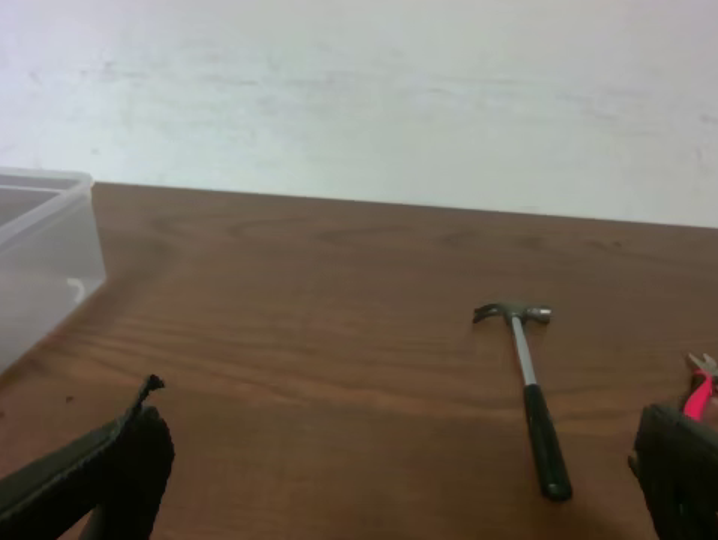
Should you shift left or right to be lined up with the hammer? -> right
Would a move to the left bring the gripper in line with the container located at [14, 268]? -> yes
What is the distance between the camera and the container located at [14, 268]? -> 32.8 cm
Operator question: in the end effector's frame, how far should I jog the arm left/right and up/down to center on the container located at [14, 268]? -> 26.3 cm left and 6.6 cm down
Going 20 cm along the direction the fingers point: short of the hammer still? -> yes
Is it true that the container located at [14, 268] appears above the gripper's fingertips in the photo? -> yes
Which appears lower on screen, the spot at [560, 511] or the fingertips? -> the spot at [560, 511]
